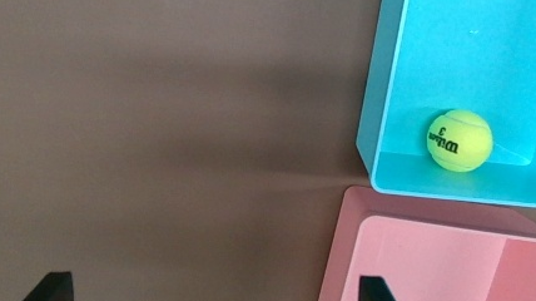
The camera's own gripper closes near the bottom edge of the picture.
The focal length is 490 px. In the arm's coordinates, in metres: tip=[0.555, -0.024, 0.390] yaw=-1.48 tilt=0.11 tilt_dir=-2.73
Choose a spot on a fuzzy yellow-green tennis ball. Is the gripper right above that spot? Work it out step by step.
Fuzzy yellow-green tennis ball: pixel (458, 134)
Spot straight below the gripper: (226, 87)
Error right in the picture: about 0.245 m
Error up in the picture: about -0.046 m
Picture right, in the arm's axes = (cos(yaw), sin(yaw)) = (cos(-1.48), sin(-1.48)) = (0.091, -0.996)
Picture up, in the arm's axes = (-sin(yaw), cos(yaw)) = (0.996, 0.091)
Move = error right * picture right + error up * picture up = 0.245 * (0.091, -0.996) + (-0.046) * (0.996, 0.091) = (-0.024, -0.248) m
Target = tip + move = (0.555, -0.024) + (-0.024, -0.248) = (0.531, -0.272) m
Distance to move = sqrt((-0.024)^2 + (-0.248)^2) = 0.249 m
Lined up (within 0.02 m)? 0.249 >= 0.02, so no
